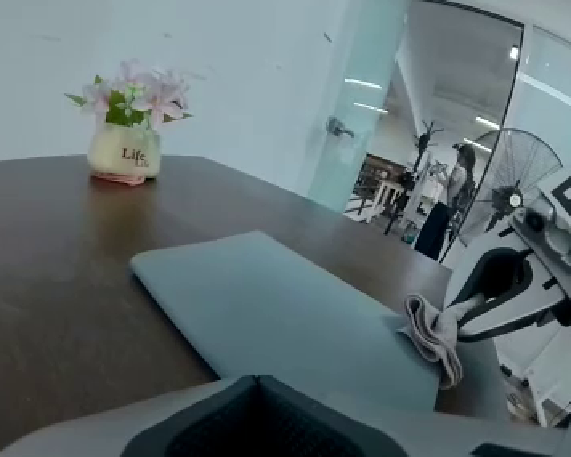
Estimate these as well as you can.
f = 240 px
| deeper of the spot at pixel (55, 262) and the spot at pixel (117, 377) | spot at pixel (55, 262) |
| farther one between the spot at pixel (316, 291) and the spot at pixel (254, 87) | spot at pixel (254, 87) |
| camera-to-spot at pixel (178, 295) distance (cm) | 14.9 |
| Euclidean the spot at pixel (254, 87)–the spot at pixel (316, 291) (cm) | 87.4 |
| the spot at pixel (408, 356) depth from viewpoint (cm) | 15.7 |
| the spot at pixel (430, 369) range from camera (cm) | 15.3 |
